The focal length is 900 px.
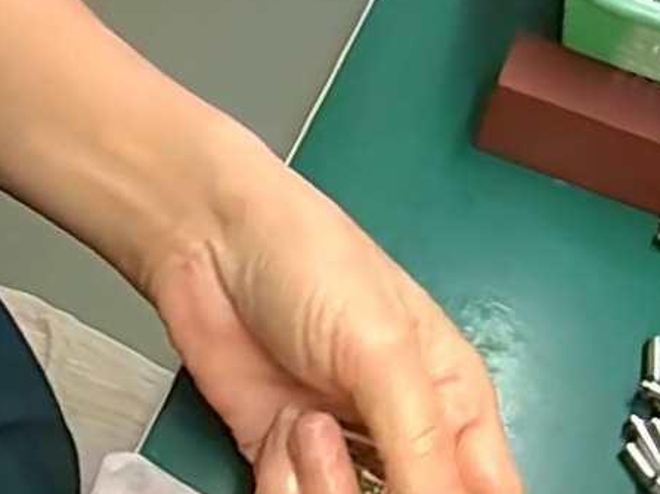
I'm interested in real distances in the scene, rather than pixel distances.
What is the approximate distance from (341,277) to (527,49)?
12.8 cm

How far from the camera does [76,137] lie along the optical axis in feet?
0.874

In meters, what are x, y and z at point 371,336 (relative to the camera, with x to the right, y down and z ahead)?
(0.010, 0.021, 0.211)

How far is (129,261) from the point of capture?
9.95 inches

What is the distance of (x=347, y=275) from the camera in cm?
21.8

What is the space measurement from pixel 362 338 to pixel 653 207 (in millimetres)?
157

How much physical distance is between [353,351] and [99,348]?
293mm

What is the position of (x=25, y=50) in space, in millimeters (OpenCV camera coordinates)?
(-90, -59, 280)

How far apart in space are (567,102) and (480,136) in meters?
0.040

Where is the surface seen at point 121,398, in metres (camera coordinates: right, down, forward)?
(-0.100, 0.074, 0.449)

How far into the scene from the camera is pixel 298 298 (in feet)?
0.705

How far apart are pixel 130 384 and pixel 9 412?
8.5cm

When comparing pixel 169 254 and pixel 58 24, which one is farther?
pixel 58 24

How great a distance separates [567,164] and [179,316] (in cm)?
15.7

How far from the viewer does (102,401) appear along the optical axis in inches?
17.51

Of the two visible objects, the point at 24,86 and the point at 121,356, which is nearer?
the point at 24,86

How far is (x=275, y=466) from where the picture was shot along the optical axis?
0.732ft

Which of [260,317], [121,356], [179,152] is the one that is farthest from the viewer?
[121,356]

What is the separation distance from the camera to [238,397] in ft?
0.780

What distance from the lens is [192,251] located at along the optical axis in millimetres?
236

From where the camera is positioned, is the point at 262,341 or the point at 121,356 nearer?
the point at 262,341

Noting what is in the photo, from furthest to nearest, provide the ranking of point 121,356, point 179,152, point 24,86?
point 121,356 → point 24,86 → point 179,152

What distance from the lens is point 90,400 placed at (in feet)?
1.456
